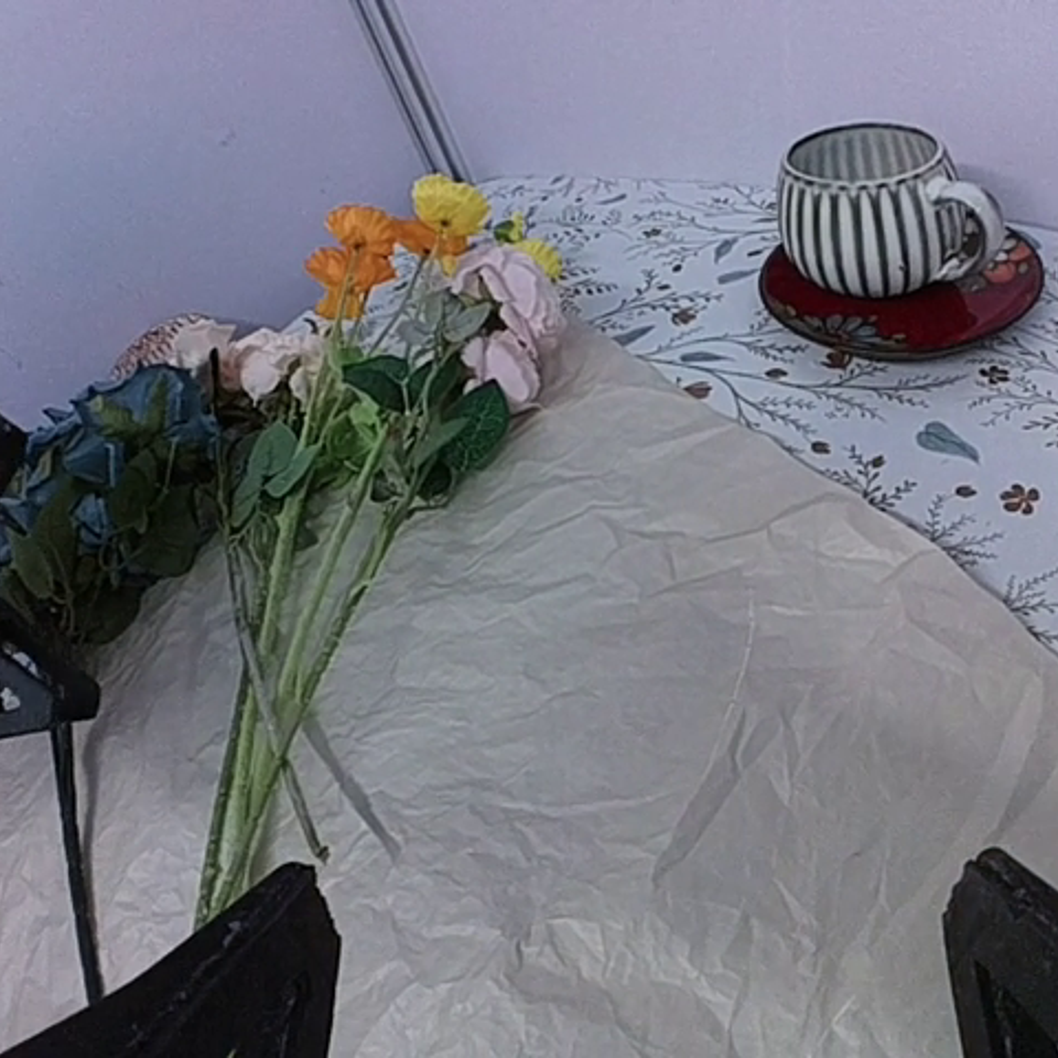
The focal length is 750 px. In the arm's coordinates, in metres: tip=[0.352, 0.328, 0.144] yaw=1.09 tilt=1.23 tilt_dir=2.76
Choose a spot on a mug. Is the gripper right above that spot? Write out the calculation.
Mug: at (880, 219)
Spot straight below the gripper: (767, 1009)
Error right in the picture ≈ 0.108 m
Error up in the picture ≈ 0.302 m
Picture right, in the arm's axes = (cos(yaw), sin(yaw)) = (cos(1.09), sin(1.09)) = (0.462, 0.887)
Picture up, in the arm's axes = (-sin(yaw), cos(yaw)) = (-0.887, 0.462)
Move = error right × picture right + error up × picture up = 0.108 × (0.462, 0.887) + 0.302 × (-0.887, 0.462) = (-0.218, 0.235) m
Target = tip + move = (0.352, 0.328) + (-0.218, 0.235) = (0.134, 0.563) m
Distance to move = √((-0.218)² + 0.235²) = 0.321 m
Lined up (within 0.02 m)? 0.321 ≥ 0.02, so no
